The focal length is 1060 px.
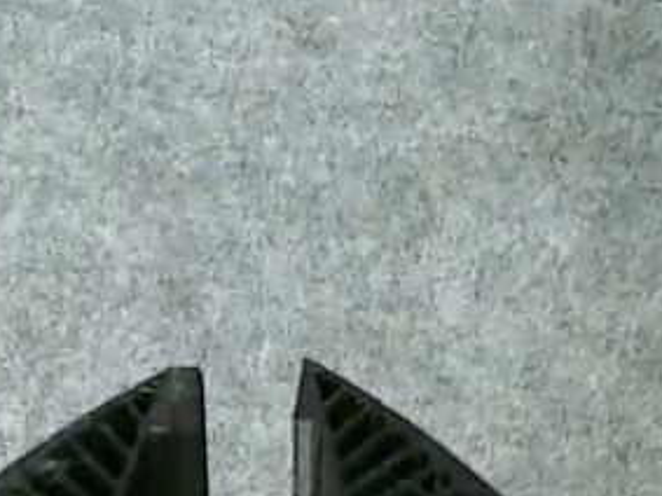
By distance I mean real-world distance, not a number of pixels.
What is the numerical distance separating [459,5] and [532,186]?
0.047 m

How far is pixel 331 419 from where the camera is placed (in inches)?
4.94

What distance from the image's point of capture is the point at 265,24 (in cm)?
24.9

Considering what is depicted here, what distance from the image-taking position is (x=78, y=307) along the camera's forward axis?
259mm

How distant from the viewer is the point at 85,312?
0.260 meters

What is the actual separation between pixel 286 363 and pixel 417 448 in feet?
0.498

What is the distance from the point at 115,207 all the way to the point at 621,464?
14.3 cm

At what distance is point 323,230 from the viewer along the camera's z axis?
26.0cm

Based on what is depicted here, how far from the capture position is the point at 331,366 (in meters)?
0.267

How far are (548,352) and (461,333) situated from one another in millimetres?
22

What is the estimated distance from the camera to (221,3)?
24.7 centimetres

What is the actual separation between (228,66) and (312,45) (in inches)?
0.81

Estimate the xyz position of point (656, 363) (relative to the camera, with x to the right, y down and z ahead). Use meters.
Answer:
(0.081, 0.029, 0.274)

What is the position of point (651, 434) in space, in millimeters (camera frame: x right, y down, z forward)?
(80, 47, 278)

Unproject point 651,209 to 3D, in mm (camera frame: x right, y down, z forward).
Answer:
(77, -9, 266)

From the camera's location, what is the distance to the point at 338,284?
263mm

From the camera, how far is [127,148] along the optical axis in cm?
25.2

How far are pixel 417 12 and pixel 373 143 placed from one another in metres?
0.032
